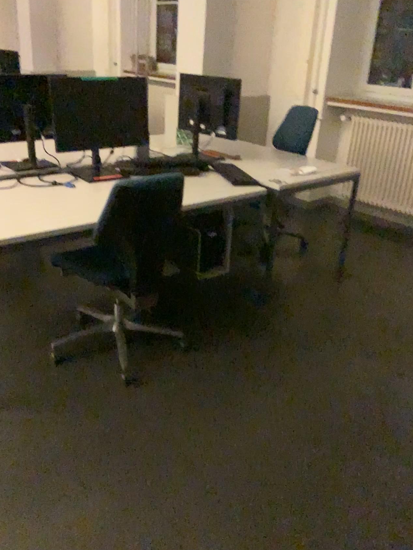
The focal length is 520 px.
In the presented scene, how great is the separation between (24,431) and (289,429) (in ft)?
3.50

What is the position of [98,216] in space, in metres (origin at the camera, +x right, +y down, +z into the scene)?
(-0.46, -0.25, 2.19)

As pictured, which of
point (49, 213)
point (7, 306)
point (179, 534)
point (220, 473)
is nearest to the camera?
point (179, 534)

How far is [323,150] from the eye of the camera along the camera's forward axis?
4843mm

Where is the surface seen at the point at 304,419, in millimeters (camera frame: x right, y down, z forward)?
(414, 613, 2224)

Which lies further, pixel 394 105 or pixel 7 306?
pixel 394 105

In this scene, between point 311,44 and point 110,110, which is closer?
point 110,110

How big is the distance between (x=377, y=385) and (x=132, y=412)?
116 centimetres

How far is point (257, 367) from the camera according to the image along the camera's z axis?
256 cm

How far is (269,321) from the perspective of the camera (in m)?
2.99

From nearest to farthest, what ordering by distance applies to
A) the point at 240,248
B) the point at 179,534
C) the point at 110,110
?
the point at 179,534, the point at 110,110, the point at 240,248

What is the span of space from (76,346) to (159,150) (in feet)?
5.14

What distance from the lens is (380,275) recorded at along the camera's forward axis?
3.67 meters

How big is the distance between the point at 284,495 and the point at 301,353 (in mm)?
957

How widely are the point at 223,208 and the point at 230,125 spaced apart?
0.66 m

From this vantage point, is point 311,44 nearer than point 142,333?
No

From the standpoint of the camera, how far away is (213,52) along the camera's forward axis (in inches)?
172

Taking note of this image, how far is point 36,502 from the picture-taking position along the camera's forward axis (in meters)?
1.76

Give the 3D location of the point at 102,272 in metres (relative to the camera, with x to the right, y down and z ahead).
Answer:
(-0.49, -0.01, 2.45)

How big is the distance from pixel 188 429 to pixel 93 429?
0.38 m

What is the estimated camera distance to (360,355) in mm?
2705

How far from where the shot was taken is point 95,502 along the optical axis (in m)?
1.77

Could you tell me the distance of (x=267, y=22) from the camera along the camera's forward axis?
4.62m
